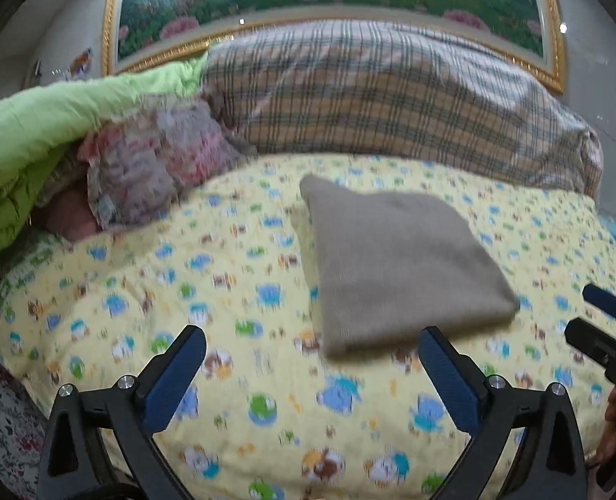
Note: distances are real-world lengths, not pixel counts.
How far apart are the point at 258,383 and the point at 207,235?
27.3 centimetres

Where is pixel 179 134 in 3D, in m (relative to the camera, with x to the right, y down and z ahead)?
(-0.297, -0.267, 0.488)

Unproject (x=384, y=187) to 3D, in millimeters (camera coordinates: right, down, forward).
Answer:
(166, -136, 525)

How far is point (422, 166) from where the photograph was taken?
0.592m

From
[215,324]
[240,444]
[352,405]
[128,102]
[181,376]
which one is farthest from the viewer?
[128,102]

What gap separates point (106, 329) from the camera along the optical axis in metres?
0.217

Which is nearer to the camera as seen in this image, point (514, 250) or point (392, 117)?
point (514, 250)

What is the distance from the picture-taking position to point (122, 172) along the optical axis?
38.0cm

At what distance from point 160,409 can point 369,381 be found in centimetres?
18.0

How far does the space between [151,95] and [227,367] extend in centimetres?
56.6

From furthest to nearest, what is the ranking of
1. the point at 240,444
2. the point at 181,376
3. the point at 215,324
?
the point at 215,324 → the point at 240,444 → the point at 181,376

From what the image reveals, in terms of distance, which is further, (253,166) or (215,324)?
(253,166)

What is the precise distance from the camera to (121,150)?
0.368m

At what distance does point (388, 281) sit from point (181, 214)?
39.8cm

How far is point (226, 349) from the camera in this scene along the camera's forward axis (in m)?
0.221

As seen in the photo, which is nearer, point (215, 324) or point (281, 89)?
point (215, 324)

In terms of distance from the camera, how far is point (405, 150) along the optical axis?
0.621 meters

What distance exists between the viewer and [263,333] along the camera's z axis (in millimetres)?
243

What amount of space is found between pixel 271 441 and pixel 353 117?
0.683 m

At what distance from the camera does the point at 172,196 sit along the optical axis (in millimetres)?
478

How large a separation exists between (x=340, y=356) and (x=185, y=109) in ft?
2.089

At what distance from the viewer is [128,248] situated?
352 mm

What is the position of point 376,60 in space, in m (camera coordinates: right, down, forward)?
(0.172, -0.479, 0.494)
